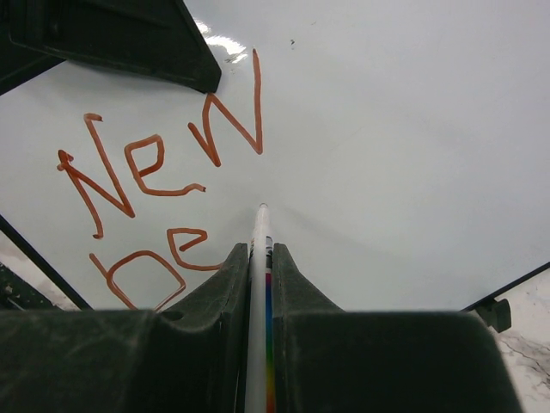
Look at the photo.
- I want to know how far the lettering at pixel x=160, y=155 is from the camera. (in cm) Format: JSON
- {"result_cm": 18.8}
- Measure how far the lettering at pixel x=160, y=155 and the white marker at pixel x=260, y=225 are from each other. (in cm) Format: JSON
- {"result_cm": 7.3}
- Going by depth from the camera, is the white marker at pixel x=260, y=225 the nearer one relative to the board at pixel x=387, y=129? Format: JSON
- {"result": true}
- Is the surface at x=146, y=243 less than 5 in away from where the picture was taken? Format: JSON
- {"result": false}
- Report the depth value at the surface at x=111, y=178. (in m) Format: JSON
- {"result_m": 0.187}
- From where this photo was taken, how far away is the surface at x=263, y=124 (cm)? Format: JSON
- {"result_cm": 19.3}
